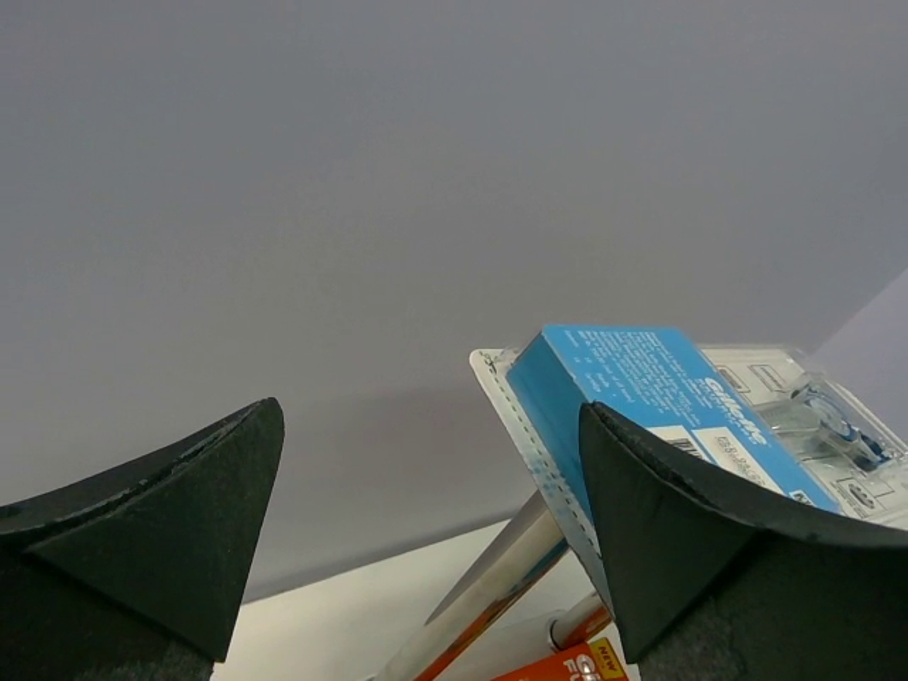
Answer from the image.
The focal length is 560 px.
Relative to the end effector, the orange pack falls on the right.
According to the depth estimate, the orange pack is 40.6 cm from the camera.
